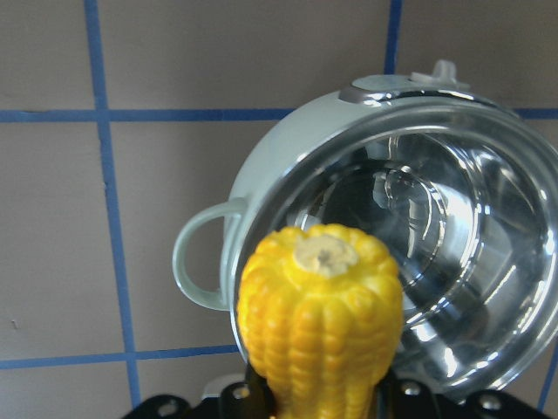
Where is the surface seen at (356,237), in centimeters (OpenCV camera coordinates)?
(2.1, 0.8, 11.6)

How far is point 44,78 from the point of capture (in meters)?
0.314

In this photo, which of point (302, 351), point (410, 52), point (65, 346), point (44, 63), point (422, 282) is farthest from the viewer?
point (65, 346)

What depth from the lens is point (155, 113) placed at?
13.12 inches

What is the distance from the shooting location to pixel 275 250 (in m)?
0.111

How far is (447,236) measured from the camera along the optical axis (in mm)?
354

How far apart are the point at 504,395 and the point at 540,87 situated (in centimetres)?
35.4

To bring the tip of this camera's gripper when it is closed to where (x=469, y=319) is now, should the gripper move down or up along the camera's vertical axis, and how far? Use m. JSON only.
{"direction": "down", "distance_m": 0.033}

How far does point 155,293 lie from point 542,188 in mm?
329

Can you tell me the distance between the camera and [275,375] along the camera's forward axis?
0.362 ft

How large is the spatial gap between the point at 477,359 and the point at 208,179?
0.860 ft

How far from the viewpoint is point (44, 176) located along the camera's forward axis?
0.338m

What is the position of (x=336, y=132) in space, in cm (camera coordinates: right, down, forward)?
(3.0, -4.2, 22.3)

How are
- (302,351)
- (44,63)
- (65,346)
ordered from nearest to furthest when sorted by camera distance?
(302,351), (44,63), (65,346)

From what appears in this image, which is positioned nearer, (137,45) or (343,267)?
(343,267)

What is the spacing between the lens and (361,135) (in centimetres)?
22.7

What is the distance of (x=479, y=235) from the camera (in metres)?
0.338

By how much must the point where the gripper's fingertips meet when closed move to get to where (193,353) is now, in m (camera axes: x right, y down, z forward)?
(-0.103, 0.090, 0.252)

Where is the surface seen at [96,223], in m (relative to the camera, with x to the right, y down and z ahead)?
(-0.165, 0.013, 0.356)

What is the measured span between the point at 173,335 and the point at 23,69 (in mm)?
268

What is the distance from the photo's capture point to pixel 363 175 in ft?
1.120

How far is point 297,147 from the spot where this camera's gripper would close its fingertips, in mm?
123

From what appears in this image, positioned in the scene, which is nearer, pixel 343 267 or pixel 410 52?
pixel 343 267

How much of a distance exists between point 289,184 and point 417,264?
7.59 inches

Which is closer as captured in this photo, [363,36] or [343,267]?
[343,267]

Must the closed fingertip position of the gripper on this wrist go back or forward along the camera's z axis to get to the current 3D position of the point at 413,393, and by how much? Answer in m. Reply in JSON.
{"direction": "back", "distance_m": 0.050}

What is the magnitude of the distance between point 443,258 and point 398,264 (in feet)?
0.126
